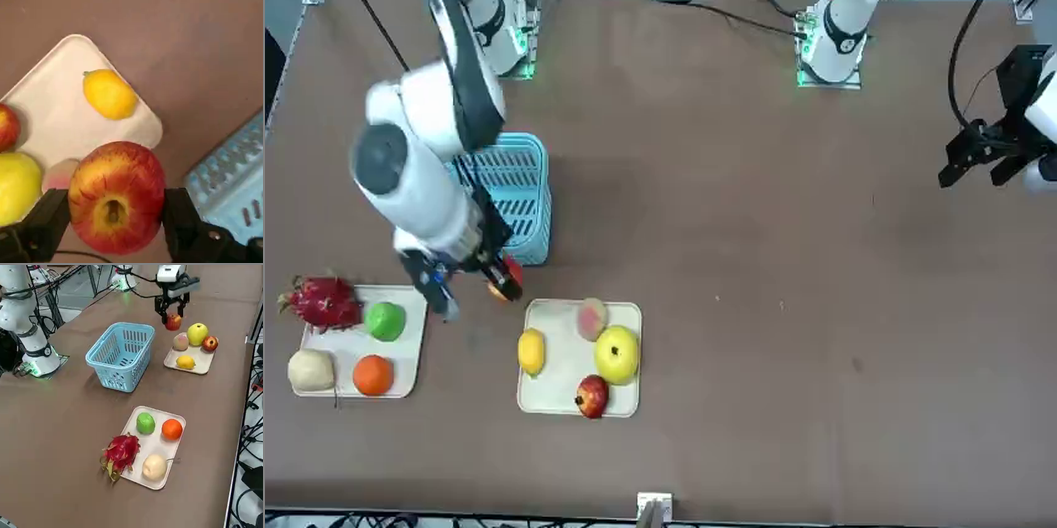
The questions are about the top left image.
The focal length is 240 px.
(1) How wide is the red apple located at <115, 195>, for grasping purposes?
Solution: 51 millimetres
(2) Depth-wise, the red apple located at <115, 195> or the lemon located at <110, 95>: which comes first?
Solution: the red apple
